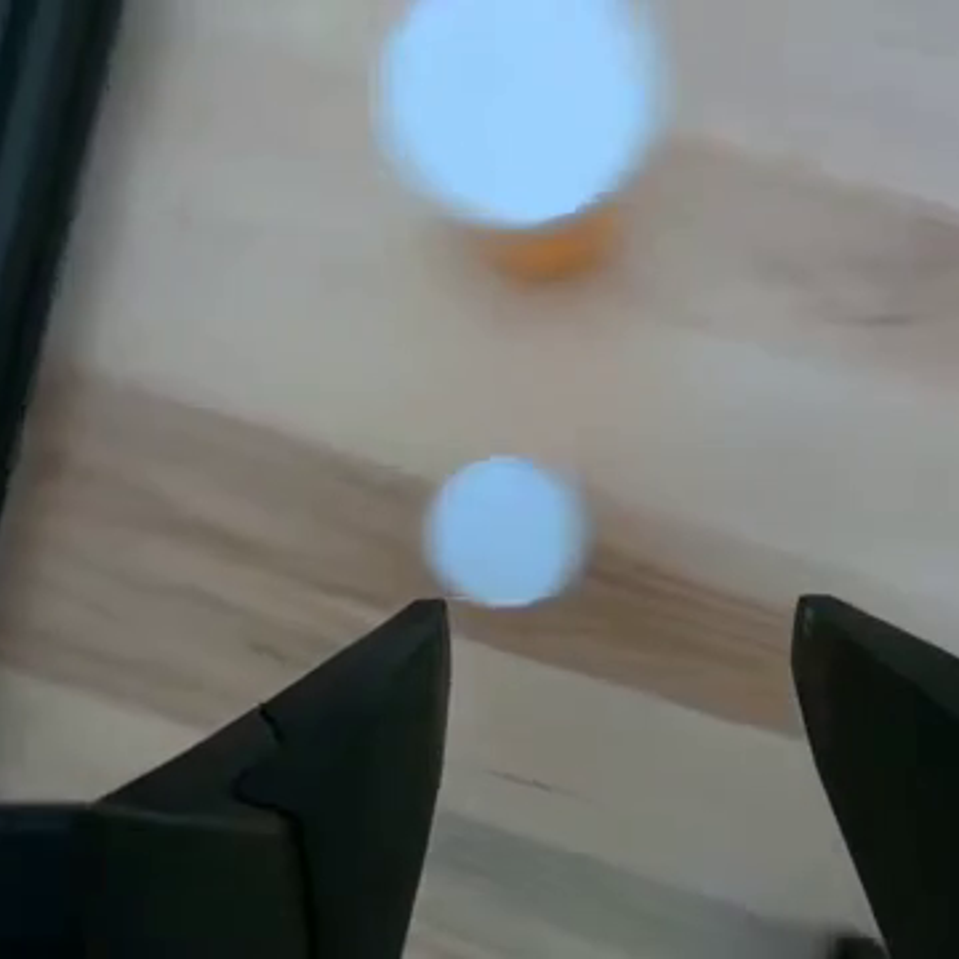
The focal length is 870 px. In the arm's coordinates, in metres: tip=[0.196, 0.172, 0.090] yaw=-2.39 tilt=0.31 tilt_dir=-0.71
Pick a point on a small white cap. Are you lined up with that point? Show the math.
Small white cap: at (507, 515)
Going straight down, the gripper lands at: (599, 547)
Error right in the image: about -0.017 m
Error up in the image: about 0.013 m
Image right, in the arm's axes = (cos(yaw), sin(yaw)) = (cos(-2.39), sin(-2.39)) = (-0.731, -0.683)
Image up, in the arm's axes = (-sin(yaw), cos(yaw)) = (0.683, -0.731)
Move = error right * image right + error up * image up = -0.017 * (-0.731, -0.683) + 0.013 * (0.683, -0.731) = (0.021, 0.002) m
Goal = tip + move = (0.196, 0.172) + (0.021, 0.002) = (0.217, 0.174) m
Distance to move = sqrt(0.021^2 + 0.002^2) = 0.021 m
Lined up (within 0.02 m)? 0.021 >= 0.02, so no
